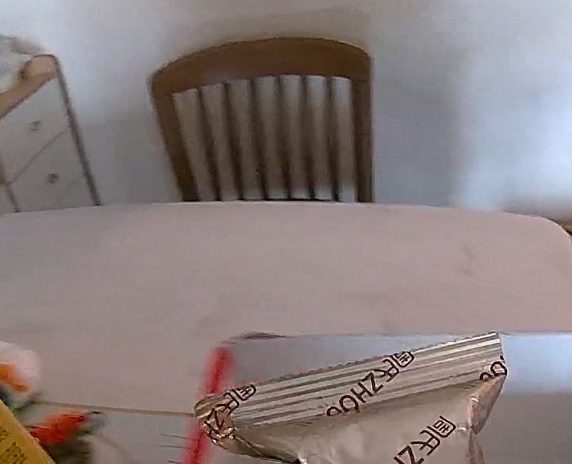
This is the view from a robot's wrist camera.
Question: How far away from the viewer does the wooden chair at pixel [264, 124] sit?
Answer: 127.6 centimeters

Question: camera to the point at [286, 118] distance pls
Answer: 125.9 centimeters

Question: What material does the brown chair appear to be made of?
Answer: Wood

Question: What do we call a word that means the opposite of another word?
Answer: A word with the opposite meaning is called an antonym.

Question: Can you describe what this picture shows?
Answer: A shiny silver packet with dark lettering is in the foreground by a pale table, with a brown slatted chair behind it and a white chest of drawers off to the left.

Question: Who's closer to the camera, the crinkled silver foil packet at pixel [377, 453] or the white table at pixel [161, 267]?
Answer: The crinkled silver foil packet

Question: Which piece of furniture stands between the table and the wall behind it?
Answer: a chair

